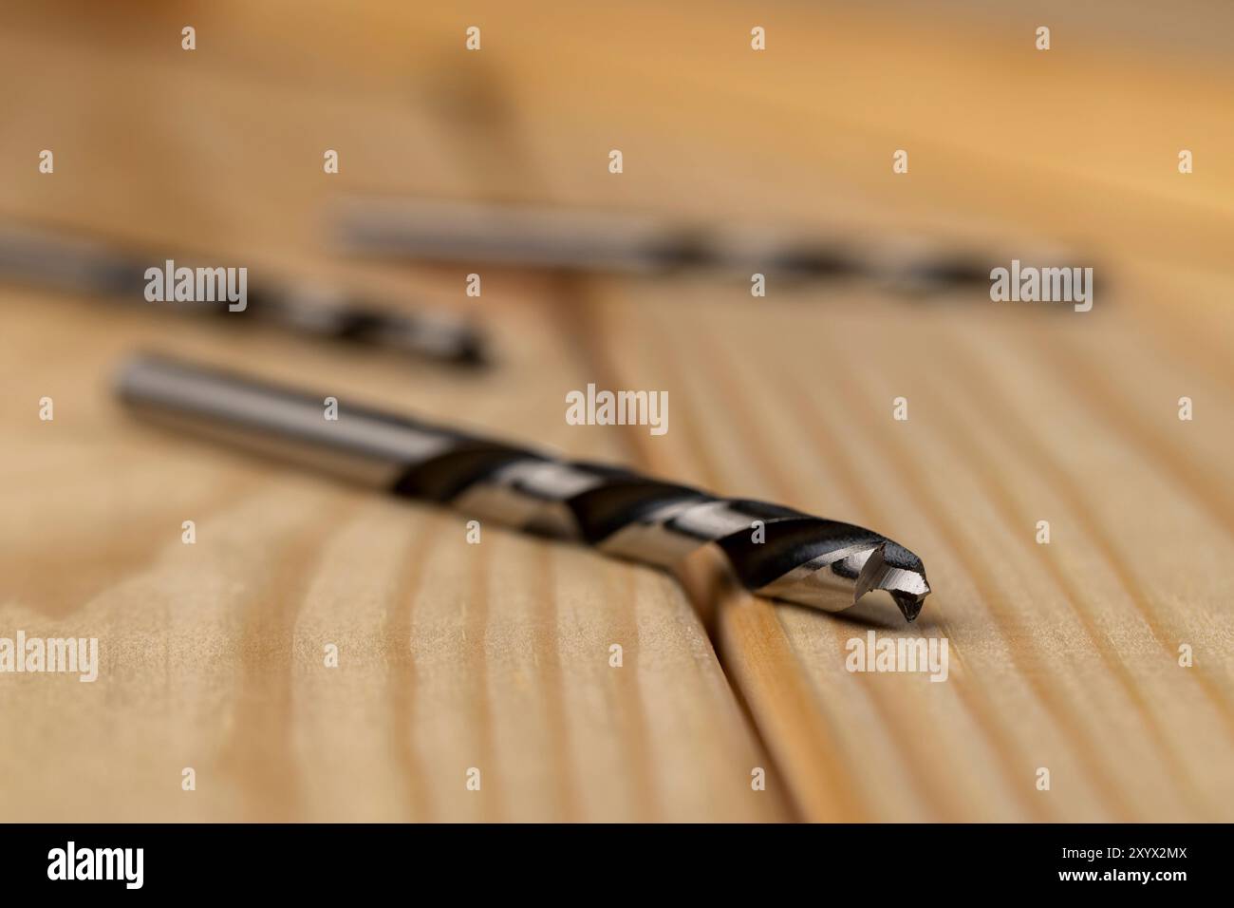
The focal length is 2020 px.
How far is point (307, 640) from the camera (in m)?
0.180
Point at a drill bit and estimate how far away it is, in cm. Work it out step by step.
Location: (537, 491)
Edges: (123, 379), (925, 590)
Size in the image = sqrt((925 - 123)^2 + (590 - 379)^2) = 829 px
Actual size: about 8.3 cm
Distance = focal length * actual size / size in the image = 2020 * 8.3 / 829 = 20.2 cm
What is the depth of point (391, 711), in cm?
16.8
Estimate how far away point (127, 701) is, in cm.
17.0
